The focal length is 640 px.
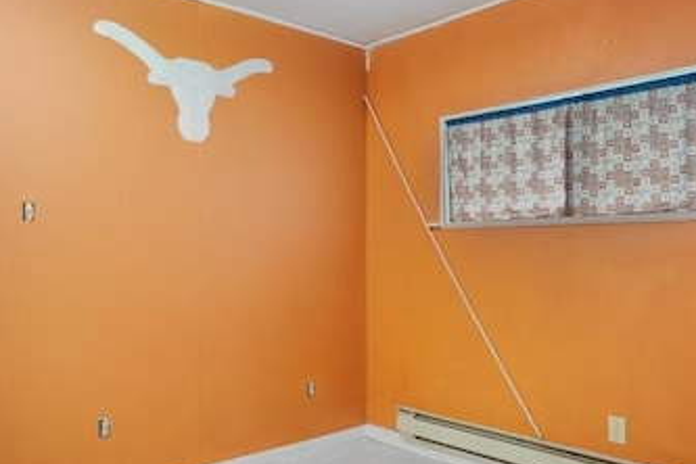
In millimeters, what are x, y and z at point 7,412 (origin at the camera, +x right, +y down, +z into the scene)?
(-1392, 738, 2503)

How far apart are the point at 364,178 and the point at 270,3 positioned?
3.95 feet

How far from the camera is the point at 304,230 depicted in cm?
367

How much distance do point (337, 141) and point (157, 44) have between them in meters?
1.23

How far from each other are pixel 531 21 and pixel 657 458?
208 cm

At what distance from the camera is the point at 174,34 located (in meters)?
3.10

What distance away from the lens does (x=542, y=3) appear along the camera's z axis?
10.3 ft

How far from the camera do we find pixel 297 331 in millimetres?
3606

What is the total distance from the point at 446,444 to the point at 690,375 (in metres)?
1.29

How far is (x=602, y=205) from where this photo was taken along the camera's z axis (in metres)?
2.88

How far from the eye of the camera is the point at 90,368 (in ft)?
9.03

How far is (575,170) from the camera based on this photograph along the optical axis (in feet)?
9.83

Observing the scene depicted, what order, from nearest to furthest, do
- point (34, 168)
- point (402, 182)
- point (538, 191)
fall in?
1. point (34, 168)
2. point (538, 191)
3. point (402, 182)

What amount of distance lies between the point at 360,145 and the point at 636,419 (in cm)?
215

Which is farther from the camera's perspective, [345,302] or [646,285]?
[345,302]

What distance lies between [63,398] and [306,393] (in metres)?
1.39

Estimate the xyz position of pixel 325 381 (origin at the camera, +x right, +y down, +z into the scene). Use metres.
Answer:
(-0.14, 0.89, 3.73)

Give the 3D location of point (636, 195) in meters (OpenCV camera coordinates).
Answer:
(1.21, -0.15, 2.77)

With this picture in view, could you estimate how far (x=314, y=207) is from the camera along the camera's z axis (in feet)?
12.2

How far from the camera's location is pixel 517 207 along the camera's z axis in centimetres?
318

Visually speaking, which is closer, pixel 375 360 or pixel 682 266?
pixel 682 266

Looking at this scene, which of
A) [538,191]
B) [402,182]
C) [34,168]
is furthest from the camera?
[402,182]
